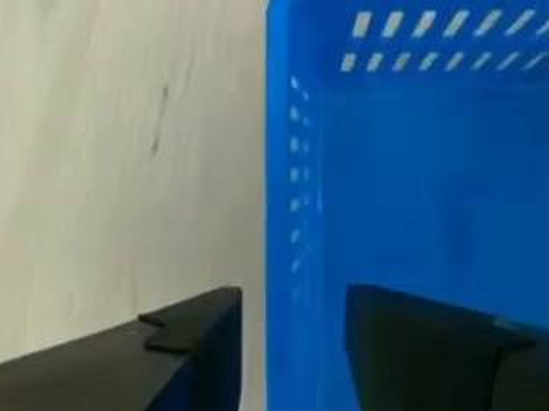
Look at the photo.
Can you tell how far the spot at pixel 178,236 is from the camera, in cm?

I'd estimate 18.7 centimeters.

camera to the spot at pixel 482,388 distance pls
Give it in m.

Approximately 0.063 meters.

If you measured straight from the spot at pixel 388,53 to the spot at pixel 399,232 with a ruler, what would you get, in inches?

Looks like 2.2 inches.

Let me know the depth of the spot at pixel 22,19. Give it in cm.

18.3 centimeters from the camera.

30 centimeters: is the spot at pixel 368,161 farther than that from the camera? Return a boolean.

False

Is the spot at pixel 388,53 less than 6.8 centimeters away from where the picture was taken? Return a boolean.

False

